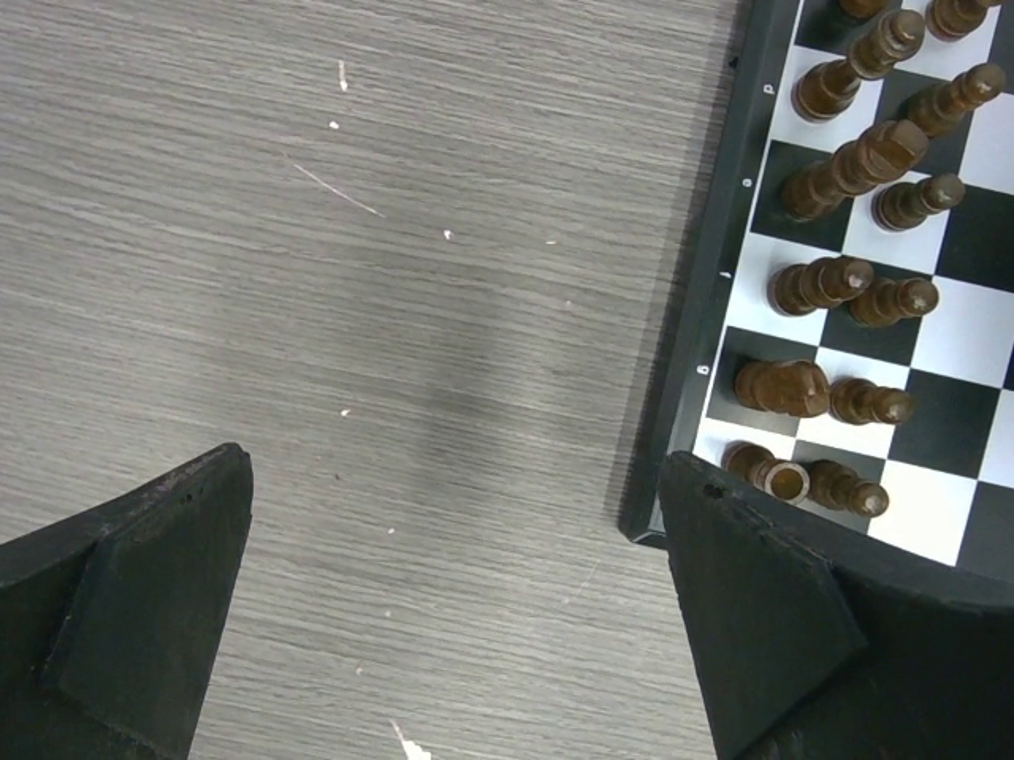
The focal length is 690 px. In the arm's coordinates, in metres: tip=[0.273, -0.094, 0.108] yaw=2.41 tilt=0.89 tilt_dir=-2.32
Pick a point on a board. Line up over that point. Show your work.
Board: at (1003, 467)
Where the gripper would land: (450, 438)
Error right in the picture ≈ 0.185 m
Error up in the picture ≈ -0.009 m
Picture right, in the arm's axes = (cos(yaw), sin(yaw)) = (cos(2.41), sin(2.41)) = (-0.744, 0.668)
Picture up, in the arm's axes = (-sin(yaw), cos(yaw)) = (-0.668, -0.744)
Move = error right × picture right + error up × picture up = 0.185 × (-0.744, 0.668) + (-0.009) × (-0.668, -0.744) = (-0.132, 0.130) m
New position = tip + move = (0.273, -0.094) + (-0.132, 0.130) = (0.141, 0.036) m
Distance to move = √((-0.132)² + 0.130²) = 0.185 m
Lined up to begin with (within 0.02 m)? 0.185 ≥ 0.02, so no
